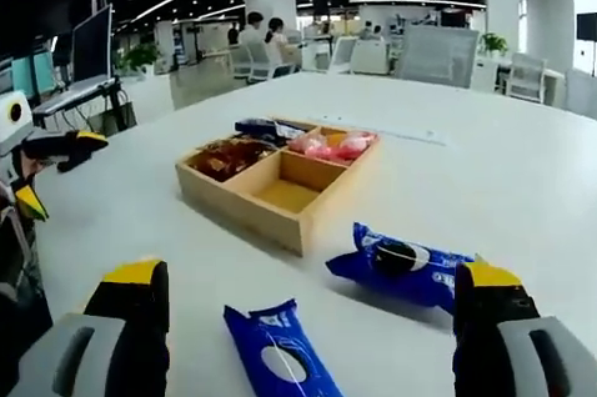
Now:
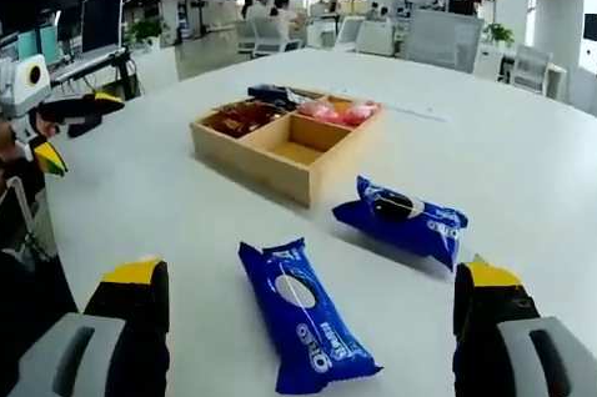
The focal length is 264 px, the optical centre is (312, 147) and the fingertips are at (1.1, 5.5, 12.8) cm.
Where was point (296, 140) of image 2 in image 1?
[288, 178]
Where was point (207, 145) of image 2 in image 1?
[193, 187]
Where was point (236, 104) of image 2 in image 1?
[221, 142]
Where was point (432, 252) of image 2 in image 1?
[439, 302]
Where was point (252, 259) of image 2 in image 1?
[238, 324]
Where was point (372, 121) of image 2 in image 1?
[369, 154]
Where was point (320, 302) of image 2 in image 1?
[312, 374]
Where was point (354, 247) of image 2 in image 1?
[350, 300]
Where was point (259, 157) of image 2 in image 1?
[245, 204]
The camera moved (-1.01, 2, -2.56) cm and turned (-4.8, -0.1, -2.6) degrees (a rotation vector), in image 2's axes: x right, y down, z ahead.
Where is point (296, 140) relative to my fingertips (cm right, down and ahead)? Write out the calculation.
In image 1: (288, 178)
Lens distortion: small
With the camera's turn undone = (288, 178) rotated by (4.8, 0.1, 2.6) degrees = (288, 155)
Disparity in y = 155 - 140 = 15 px
Pixels from centre = 155 - 147 = 8 px
Depth = (focal length · move down - pixels from centre · move ahead) / disparity = (264 · 2 - 8 · (-2.56)) / 15 = (528 - (-20.48)) / 15 = 548.48 / 15 = 36.6 cm
Right of the camera = (x - centre x) · depth / focal length = (296 - 312) · 36.6 / 264 = -2.2 cm
Down from the camera = (y - centre y) · depth / focal length = (140 - 147) · 36.6 / 264 = -1.0 cm
From the fingertips = (right, down, depth) - fingertips = (-2.2, -1.0, 36.6) - (1.1, 5.5, 12.8) = (-3.3, -6.5, 23.8) cm
Between the fingers? no
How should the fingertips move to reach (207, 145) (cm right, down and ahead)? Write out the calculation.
In image 1: (193, 187)
Lens distortion: too large to triangulate
Estimated depth ≈ 33.1 cm
Right of the camera ≈ -13.8 cm
Down from the camera ≈ -0.2 cm
From the fingertips = (right, down, depth) - fingertips = (-13.8, -0.2, 33.1) - (1.1, 5.5, 12.8) = (-14.9, -5.7, 20.3) cm
Between the fingers? no
